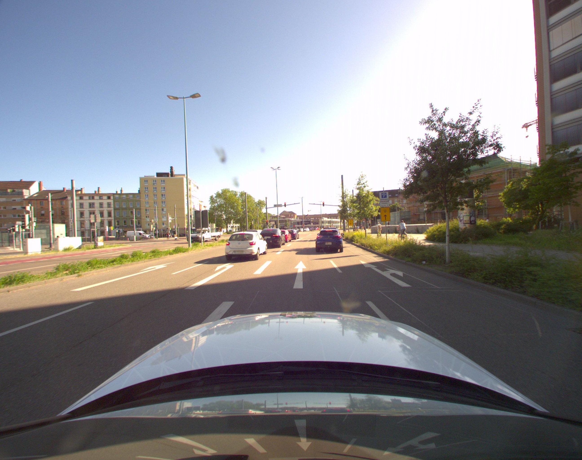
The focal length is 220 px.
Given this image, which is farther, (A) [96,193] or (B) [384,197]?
(A) [96,193]

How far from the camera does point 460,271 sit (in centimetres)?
633

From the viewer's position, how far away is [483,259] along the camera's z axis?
5.78 m

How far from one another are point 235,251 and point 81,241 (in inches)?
804

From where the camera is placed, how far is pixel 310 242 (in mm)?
23194

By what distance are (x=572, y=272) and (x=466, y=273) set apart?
8.64 ft

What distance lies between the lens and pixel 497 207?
1500 inches

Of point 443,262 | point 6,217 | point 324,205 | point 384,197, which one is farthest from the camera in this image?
point 6,217

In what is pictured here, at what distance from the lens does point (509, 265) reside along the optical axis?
17.3 feet

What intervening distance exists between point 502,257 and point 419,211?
338 centimetres

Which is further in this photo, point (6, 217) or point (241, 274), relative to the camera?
point (6, 217)

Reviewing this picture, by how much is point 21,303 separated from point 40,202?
4367 inches

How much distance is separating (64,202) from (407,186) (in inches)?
4367

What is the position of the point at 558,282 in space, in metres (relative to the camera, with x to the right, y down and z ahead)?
(4.77, 0.97, 3.93)

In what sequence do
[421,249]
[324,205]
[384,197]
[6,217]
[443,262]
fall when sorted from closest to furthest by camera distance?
[443,262] < [421,249] < [384,197] < [324,205] < [6,217]

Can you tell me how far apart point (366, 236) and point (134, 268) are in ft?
55.1

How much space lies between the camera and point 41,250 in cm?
1771

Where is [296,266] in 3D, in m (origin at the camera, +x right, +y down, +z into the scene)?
(0.04, 1.53, 8.90)

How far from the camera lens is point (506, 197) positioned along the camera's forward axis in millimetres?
24742

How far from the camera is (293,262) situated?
396 inches

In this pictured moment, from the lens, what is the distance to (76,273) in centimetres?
756

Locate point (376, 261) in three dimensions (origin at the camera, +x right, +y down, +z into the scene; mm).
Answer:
(3709, 1472, 9862)

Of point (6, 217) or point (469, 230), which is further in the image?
point (6, 217)
